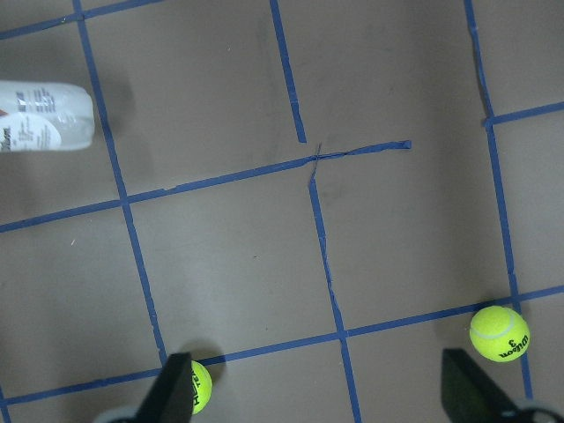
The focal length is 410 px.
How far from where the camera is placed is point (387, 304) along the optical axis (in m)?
0.552

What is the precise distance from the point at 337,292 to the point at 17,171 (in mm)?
451

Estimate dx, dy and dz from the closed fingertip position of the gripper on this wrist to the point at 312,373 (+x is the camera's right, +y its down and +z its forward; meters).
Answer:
(0.028, 0.163, 0.402)

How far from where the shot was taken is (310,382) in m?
0.564

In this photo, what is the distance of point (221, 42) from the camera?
517 millimetres

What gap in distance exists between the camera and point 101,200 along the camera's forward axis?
538mm

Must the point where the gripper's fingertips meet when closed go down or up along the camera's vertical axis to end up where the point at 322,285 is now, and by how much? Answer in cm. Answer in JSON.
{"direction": "down", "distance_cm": 4.0}

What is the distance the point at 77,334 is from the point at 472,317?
20.98 inches

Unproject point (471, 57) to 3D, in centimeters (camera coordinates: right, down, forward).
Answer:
(24.0, -19.7, 51.8)

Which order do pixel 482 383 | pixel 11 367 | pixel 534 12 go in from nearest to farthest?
1. pixel 482 383
2. pixel 534 12
3. pixel 11 367

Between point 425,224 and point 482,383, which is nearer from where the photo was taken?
point 482,383

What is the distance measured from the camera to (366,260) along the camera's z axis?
54.6cm

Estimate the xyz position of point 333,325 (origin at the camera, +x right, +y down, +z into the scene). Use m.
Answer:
(0.068, 0.153, 0.556)

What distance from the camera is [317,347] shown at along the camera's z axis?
559 mm

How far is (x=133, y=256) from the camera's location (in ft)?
1.791

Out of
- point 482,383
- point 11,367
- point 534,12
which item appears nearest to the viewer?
point 482,383

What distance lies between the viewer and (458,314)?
553mm

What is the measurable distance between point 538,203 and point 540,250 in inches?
2.53

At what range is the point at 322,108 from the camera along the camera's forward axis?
525 mm

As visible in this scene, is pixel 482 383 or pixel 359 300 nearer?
pixel 482 383

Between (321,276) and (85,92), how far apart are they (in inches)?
15.13

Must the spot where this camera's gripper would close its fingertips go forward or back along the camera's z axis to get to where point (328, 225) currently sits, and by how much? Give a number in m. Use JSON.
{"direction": "forward", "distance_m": 0.381}

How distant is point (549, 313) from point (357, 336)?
0.263 m

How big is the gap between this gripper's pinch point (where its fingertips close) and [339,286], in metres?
0.397

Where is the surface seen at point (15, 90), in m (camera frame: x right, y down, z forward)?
(-0.297, -0.136, 0.451)

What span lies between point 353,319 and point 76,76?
0.482 metres

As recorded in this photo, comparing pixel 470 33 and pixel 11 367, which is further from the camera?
pixel 11 367
